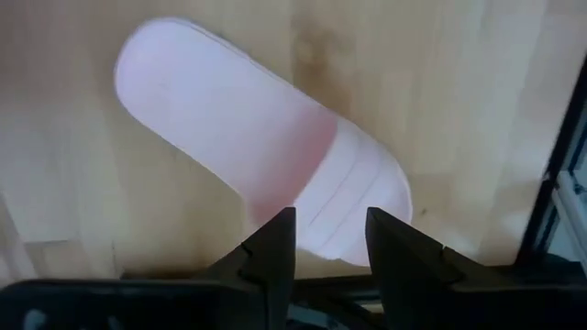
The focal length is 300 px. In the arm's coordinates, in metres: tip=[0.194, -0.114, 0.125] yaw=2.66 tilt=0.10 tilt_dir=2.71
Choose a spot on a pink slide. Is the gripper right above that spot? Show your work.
Pink slide: at (294, 157)
Going straight down, the gripper lands at: (297, 148)
Gap right in the image: about -0.002 m
Gap up in the image: about -0.005 m
Image right, in the arm's axes = (cos(yaw), sin(yaw)) = (cos(2.66), sin(2.66)) = (-0.886, 0.463)
Image up, in the arm's axes = (-sin(yaw), cos(yaw)) = (-0.463, -0.886)
Move = gap right * image right + gap up * image up = -0.002 * (-0.886, 0.463) + (-0.005) * (-0.463, -0.886) = (0.004, 0.004) m
Target = tip + move = (0.194, -0.114) + (0.004, 0.004) = (0.198, -0.110) m
Length of the move = sqrt(0.004^2 + 0.004^2) = 0.006 m
Lined up (within 0.02 m)? 0.006 < 0.02, so yes
